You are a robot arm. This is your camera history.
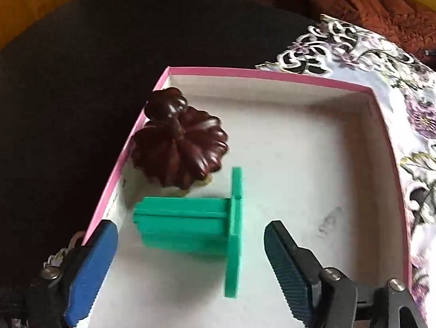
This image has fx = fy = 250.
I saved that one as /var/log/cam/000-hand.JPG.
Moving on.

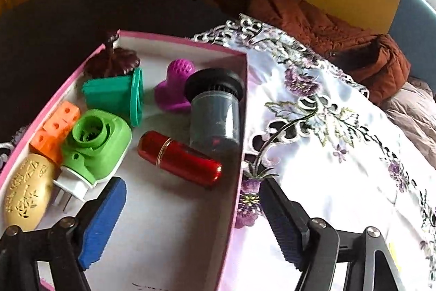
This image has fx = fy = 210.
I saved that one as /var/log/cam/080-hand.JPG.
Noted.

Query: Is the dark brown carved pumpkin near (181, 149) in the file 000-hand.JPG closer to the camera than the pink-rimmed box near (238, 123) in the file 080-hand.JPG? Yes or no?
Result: yes
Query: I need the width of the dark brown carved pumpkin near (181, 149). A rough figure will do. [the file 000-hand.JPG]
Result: approx. 57 mm
